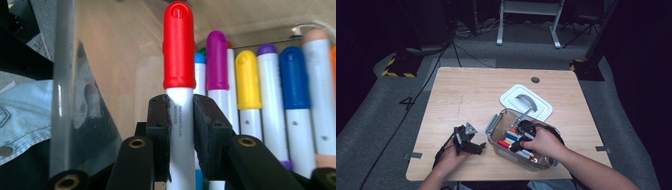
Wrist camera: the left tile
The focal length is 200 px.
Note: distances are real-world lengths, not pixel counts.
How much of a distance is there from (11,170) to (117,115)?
0.128m

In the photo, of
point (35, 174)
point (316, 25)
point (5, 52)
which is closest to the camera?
point (316, 25)

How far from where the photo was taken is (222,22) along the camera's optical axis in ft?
0.608

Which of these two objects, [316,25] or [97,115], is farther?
[97,115]

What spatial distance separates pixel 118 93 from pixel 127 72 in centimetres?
2.5

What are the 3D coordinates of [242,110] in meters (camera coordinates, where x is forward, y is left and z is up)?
(0.150, -0.056, -0.012)

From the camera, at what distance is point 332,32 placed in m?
0.156

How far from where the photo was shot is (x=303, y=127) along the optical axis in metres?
0.136

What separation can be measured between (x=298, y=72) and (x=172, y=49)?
95 millimetres

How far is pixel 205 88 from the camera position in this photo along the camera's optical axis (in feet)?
0.522

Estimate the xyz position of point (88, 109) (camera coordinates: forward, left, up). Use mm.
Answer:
(218, 89, -16)

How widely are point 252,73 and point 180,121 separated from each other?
0.085 metres

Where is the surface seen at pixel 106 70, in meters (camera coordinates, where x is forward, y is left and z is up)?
(0.217, 0.069, 0.027)

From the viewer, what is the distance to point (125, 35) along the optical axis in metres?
0.214

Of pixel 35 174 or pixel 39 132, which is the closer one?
pixel 35 174

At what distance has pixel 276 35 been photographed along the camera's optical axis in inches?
6.64

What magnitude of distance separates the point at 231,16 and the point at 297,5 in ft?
0.173

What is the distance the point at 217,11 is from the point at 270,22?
48 millimetres

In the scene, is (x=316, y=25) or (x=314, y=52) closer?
(x=314, y=52)

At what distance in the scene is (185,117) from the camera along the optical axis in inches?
3.78

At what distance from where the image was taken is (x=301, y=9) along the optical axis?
0.165 m

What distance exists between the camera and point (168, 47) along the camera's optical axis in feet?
0.369

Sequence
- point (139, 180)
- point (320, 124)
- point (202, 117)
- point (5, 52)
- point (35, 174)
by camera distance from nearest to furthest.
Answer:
point (139, 180) → point (202, 117) → point (320, 124) → point (35, 174) → point (5, 52)
